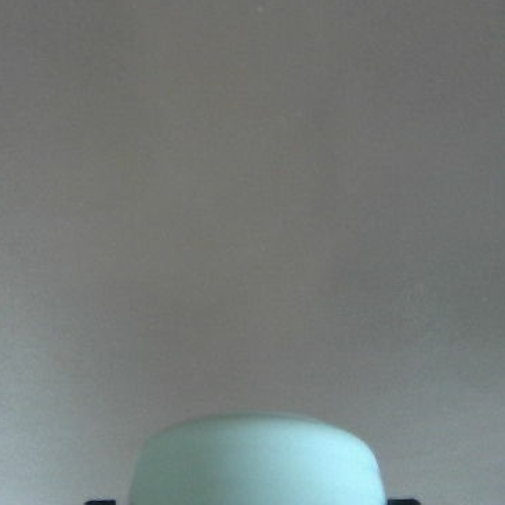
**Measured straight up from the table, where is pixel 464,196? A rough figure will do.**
Approx. 0 millimeters

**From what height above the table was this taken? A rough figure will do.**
Approx. 108 millimeters

